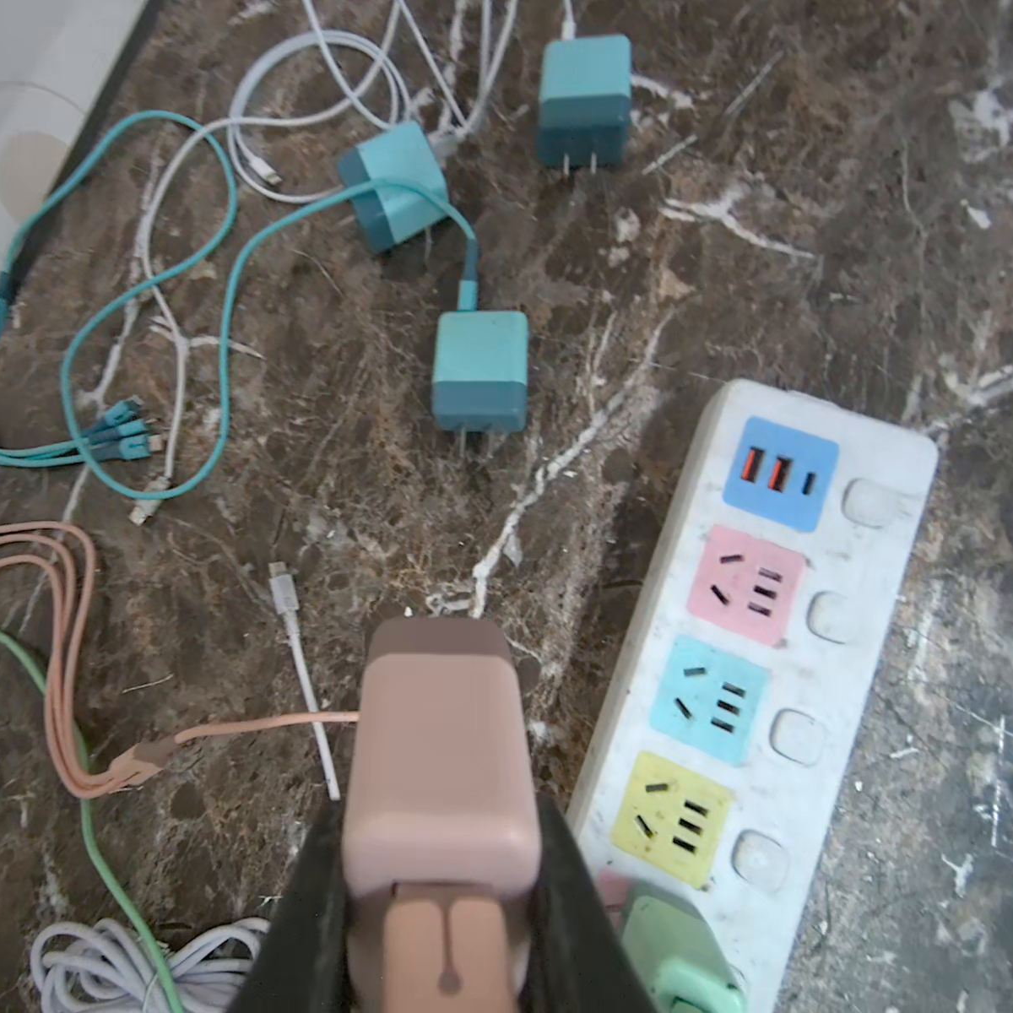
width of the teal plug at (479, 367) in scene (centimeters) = 4
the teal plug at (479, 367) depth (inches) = 10
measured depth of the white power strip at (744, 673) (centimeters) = 21
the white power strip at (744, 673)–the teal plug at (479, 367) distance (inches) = 6
